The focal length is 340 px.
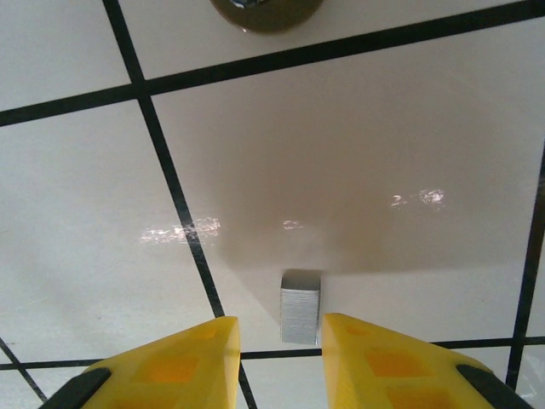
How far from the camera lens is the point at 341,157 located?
90mm

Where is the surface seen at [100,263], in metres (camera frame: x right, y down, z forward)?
(-0.059, 0.019, 0.116)

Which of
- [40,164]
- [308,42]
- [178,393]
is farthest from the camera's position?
[40,164]

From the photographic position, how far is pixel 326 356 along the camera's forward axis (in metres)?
0.09

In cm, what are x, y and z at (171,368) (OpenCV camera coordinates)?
(-2.1, 3.4, 7.1)

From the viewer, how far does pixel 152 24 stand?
0.260 feet

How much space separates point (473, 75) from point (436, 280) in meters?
0.06

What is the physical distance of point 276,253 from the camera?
10.6cm

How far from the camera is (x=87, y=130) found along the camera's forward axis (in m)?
0.09

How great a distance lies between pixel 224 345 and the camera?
0.07 metres

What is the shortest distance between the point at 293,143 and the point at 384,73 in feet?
0.09

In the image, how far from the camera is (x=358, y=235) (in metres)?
0.10

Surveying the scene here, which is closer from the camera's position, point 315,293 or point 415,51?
point 415,51

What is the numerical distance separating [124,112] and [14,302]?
9.6 cm

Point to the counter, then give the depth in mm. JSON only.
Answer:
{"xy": [384, 169], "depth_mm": 90}

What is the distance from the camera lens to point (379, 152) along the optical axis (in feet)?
0.29

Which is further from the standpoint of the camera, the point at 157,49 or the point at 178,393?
the point at 157,49

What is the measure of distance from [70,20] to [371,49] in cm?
7.2
